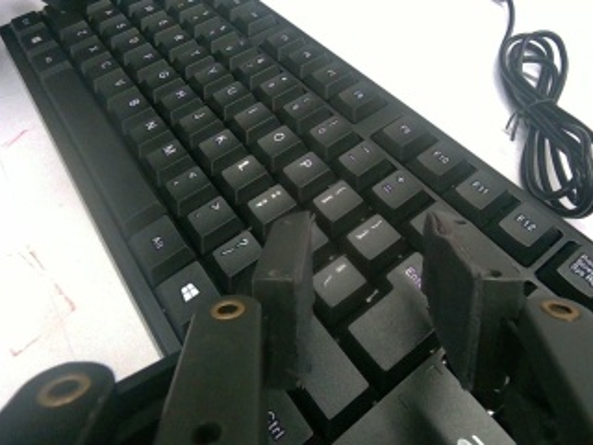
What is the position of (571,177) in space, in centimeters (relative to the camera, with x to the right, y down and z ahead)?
(10.1, -1.7, 13.8)

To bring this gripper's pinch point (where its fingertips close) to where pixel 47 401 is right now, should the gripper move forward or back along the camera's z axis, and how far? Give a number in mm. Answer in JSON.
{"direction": "back", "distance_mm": 53}

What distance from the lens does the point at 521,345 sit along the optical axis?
0.215 feet

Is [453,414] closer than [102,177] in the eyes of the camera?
Yes

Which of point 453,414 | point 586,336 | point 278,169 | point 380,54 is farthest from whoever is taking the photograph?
point 380,54

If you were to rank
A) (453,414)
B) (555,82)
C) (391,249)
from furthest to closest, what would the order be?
(555,82) > (391,249) > (453,414)

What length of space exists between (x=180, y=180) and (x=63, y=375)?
0.101m

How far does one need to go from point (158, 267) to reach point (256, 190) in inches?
1.70

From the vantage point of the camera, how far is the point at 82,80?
20.9cm

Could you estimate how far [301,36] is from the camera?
0.198 meters

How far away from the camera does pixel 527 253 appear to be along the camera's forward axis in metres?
0.120

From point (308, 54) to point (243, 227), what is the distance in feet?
0.310

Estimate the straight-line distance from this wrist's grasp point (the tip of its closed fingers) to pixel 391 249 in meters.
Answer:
0.020

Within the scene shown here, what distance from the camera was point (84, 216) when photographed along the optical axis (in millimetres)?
179

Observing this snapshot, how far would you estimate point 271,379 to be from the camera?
7.8 centimetres

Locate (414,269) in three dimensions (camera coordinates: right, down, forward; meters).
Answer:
(0.036, 0.015, 0.122)

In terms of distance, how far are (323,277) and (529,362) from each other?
6.8 cm

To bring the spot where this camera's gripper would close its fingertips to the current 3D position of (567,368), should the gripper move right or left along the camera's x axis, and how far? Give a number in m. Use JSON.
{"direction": "right", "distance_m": 0.019}

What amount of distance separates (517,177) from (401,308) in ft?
0.301

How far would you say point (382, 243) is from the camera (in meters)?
0.128

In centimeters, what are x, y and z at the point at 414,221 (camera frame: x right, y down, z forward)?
(3.9, 0.0, 13.1)

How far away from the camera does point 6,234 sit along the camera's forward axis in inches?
7.00

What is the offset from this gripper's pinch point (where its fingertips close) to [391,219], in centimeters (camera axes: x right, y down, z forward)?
(1.3, -0.7, 2.4)

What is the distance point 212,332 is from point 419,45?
0.213 meters

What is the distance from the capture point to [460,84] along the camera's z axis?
20.1 cm

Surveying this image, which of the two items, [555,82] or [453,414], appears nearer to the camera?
[453,414]

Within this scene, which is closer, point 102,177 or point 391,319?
point 391,319
